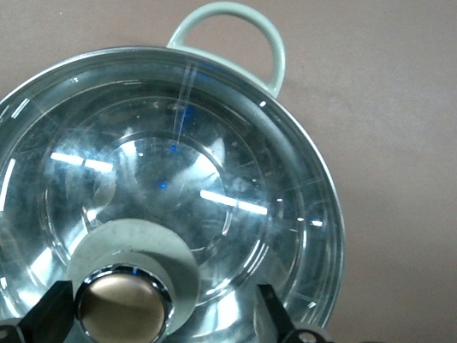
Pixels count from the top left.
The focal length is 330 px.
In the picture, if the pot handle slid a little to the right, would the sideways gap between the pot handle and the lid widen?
Yes
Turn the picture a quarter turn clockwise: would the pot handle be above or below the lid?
Below
